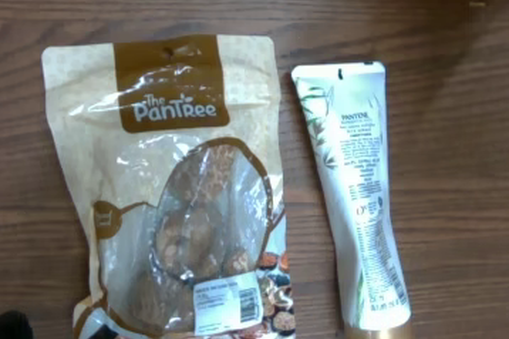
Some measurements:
> Disregarding distance from the camera, which is smaller: the package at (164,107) or the printed white label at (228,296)?
a. the printed white label b. the package
a
> With the package as the goal, is the required motion of the printed barcode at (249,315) to the left or to the right in the image?
a. left b. right
a
> For the printed white label at (228,296) to reach the location of the printed barcode at (249,315), what distances along the camera's left/right, up/down and forward/back are needed?
0.014 m to the right, 0.014 m down, 0.006 m forward.
